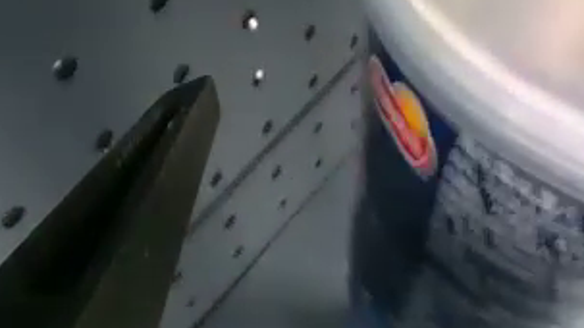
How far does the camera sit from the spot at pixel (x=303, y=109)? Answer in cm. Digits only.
20.6
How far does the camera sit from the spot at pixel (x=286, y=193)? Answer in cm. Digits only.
22.7
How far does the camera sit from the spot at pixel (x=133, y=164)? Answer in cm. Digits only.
10.1
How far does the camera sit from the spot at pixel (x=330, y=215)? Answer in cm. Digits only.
24.7
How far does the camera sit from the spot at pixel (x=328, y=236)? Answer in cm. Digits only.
24.3
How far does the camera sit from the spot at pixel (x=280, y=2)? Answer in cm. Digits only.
16.4
